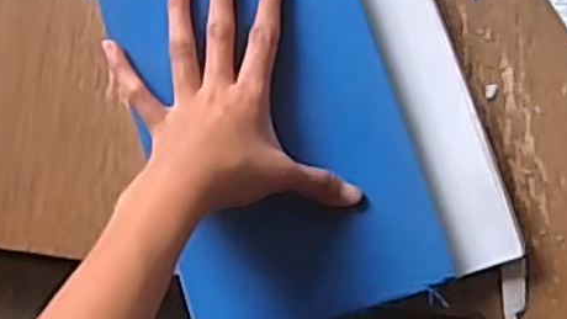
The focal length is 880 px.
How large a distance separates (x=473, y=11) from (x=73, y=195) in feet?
0.897

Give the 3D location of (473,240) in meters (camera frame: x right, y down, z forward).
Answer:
(0.110, 0.047, 0.522)

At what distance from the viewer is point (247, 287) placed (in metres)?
0.509

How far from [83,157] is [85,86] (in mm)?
44

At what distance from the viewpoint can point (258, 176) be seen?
18.55 inches

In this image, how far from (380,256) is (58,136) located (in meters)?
0.212

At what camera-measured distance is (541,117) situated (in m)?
0.539

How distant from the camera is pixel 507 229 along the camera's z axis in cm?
51.9

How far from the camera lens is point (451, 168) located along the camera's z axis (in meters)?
0.524

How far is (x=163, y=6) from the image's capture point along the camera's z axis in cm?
51.8

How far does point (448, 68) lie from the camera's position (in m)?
0.524

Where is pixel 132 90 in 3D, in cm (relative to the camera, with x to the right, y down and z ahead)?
(-8.8, -4.0, 50.7)

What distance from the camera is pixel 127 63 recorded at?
511 mm

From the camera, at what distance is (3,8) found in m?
0.555

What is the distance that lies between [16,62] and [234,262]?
0.192m

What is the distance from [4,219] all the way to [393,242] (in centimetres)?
24.0

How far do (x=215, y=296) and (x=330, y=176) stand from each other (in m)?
0.096

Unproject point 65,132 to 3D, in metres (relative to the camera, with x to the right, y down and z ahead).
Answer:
(-0.137, -0.017, 0.549)
